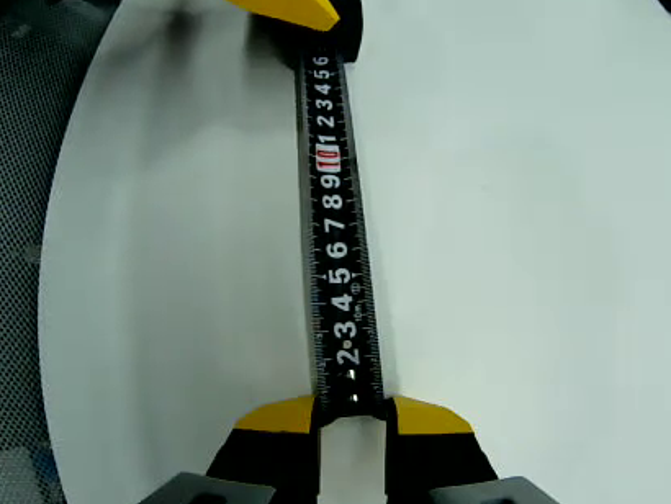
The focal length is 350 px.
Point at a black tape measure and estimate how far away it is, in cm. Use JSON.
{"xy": [347, 373], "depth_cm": 10.9}
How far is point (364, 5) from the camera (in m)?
0.184
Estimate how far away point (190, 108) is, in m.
0.165
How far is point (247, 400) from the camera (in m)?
0.127
